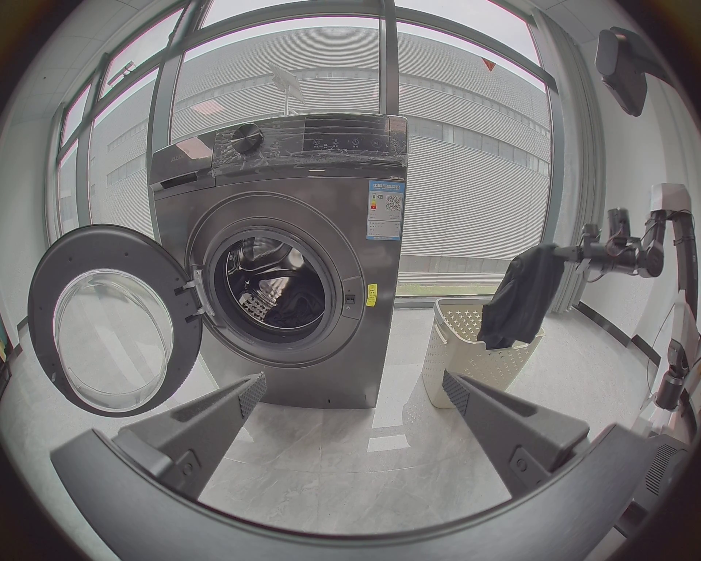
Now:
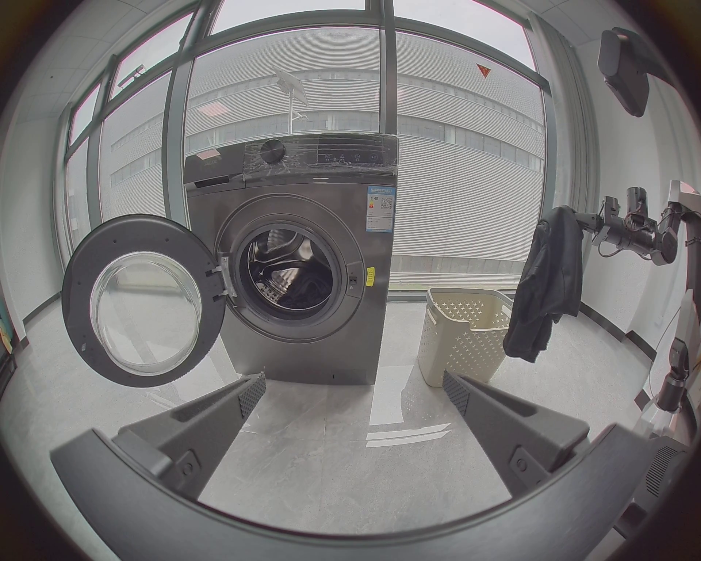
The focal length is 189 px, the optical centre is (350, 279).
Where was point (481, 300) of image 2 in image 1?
hidden
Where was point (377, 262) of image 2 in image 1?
[381, 274]
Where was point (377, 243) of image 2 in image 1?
[381, 253]
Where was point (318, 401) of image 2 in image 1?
[312, 427]
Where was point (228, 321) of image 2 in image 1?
[207, 342]
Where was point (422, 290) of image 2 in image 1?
[425, 295]
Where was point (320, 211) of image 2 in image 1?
[308, 213]
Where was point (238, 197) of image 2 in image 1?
[209, 198]
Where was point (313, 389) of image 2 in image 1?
[306, 413]
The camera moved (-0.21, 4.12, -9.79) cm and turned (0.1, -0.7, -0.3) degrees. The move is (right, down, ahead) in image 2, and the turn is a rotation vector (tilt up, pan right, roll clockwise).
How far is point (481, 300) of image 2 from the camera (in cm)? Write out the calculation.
Same point in image 1: hidden, so can't triangulate
Depth ≈ 75.1 cm
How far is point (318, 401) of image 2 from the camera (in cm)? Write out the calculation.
Same point in image 1: (312, 427)
Lens distortion: too large to triangulate
Depth ≈ 62.8 cm
